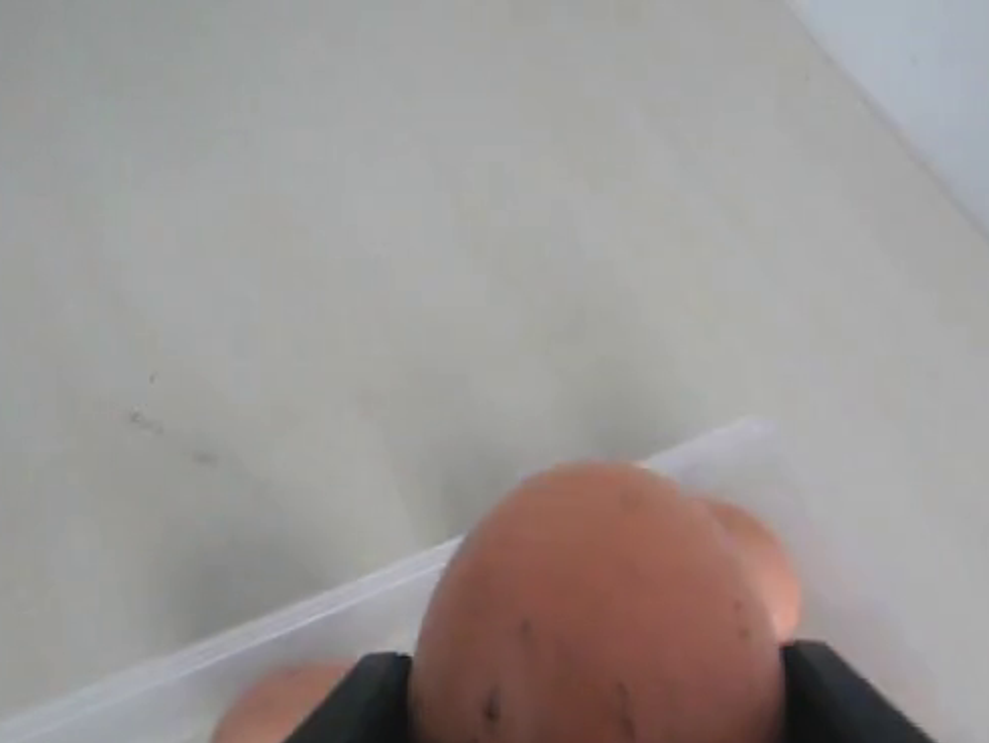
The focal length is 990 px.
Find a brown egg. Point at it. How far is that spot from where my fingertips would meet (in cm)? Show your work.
Where the fingertips would meet: at (593, 725), depth ≈ 12.0 cm
Brown egg: at (594, 691), depth ≈ 8.7 cm
Forward = object depth − fingertip depth = 8.7 − 12.0 = -3.3 cm
Right of the fingertips ≈ 0.0 cm
Down from the fingertips ≈ -1.2 cm
Total distance = √(forward² + right² + down²) = √((-3.3)² + 0.0² + (-1.2)²) = 3.5 cm
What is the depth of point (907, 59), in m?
0.440
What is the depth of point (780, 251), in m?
0.422
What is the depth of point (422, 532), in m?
0.339
